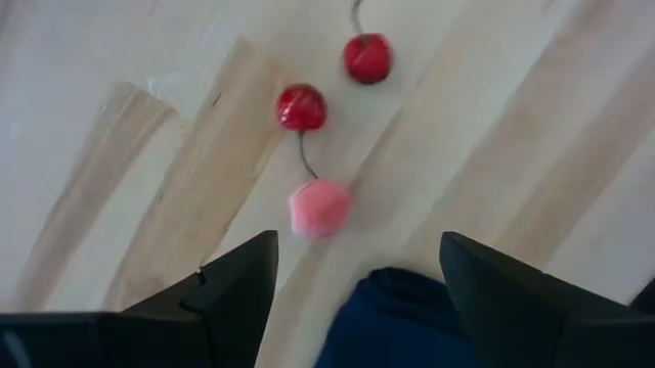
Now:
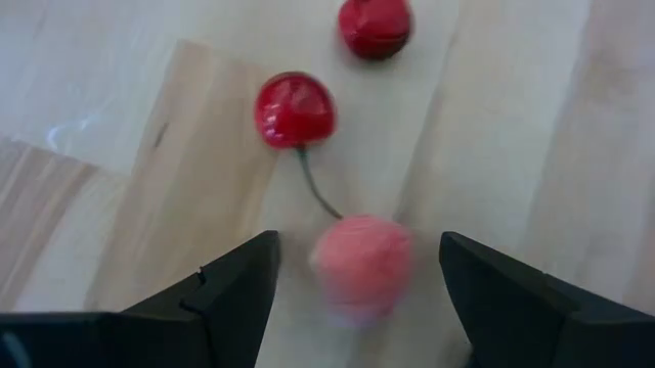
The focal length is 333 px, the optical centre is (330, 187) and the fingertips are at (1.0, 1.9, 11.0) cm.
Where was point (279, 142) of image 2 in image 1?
[288, 126]
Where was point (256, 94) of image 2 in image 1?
[280, 90]
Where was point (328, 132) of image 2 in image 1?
[319, 126]
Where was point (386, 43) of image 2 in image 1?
[368, 79]
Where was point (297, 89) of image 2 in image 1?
[305, 97]
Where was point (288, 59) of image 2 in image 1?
[307, 66]
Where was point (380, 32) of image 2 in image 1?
[366, 71]
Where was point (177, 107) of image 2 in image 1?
[230, 83]
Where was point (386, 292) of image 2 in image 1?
[326, 228]
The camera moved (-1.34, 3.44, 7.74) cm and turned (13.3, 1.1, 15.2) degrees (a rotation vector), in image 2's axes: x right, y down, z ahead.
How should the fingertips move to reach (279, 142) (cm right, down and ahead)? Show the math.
Match in image 1: (288, 126)
Lens distortion: small
Corrected for the turn = (288, 126) rotated by (-13.3, -1.1, -15.2) degrees = (278, 217)
Disparity in y = 217 - 142 = 75 px
Pixels from centre = 217 - 187 = 30 px
Depth = (focal length × move down - pixels from centre × move ahead) / disparity = (333 × 3.44 - 30 × 7.74) / 75 = (1145.52 - 232.2) / 75 = 913.32 / 75 = 12.2 cm
Right of the camera = (x - centre x) × depth / focal length = (279 - 330) × 12.2 / 333 = -1.9 cm
Down from the camera = (y - centre y) × depth / focal length = (142 - 187) × 12.2 / 333 = -1.6 cm
From the fingertips = (right, down, depth) - fingertips = (-1.9, -1.6, 12.2) - (1.0, 1.9, 11.0) = (-2.9, -3.5, 1.2) cm
Between the fingers? no
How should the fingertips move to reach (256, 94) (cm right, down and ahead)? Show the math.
Match in image 1: (280, 90)
Lens distortion: small
Corrected for the turn = (280, 90) rotated by (-13.3, -1.1, -15.2) degrees = (262, 185)
Disparity in y = 185 - 94 = 91 px
Pixels from centre = 185 - 187 = -2 px
Depth = (focal length × move down - pixels from centre × move ahead) / disparity = (333 × 3.44 - (-2) × 7.74) / 91 = (1145.52 - (-15.48)) / 91 = 1161 / 91 = 12.8 cm
Right of the camera = (x - centre x) × depth / focal length = (256 - 330) × 12.8 / 333 = -2.8 cm
Down from the camera = (y - centre y) × depth / focal length = (94 - 187) × 12.8 / 333 = -3.6 cm
From the fingertips = (right, down, depth) - fingertips = (-2.8, -3.6, 12.8) - (1.0, 1.9, 11.0) = (-3.8, -5.5, 1.8) cm
Between the fingers? no
